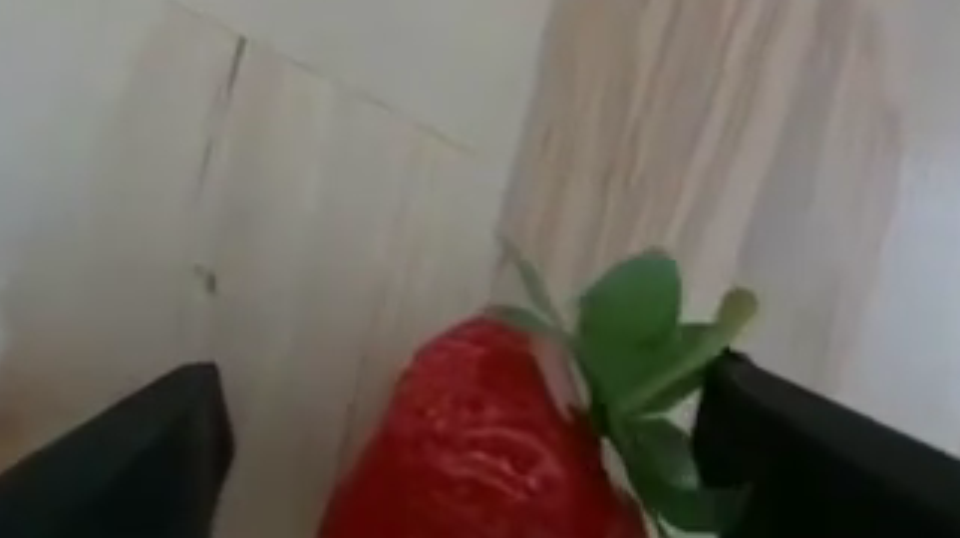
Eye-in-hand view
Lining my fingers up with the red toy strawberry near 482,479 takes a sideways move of 0.3 cm to the right.
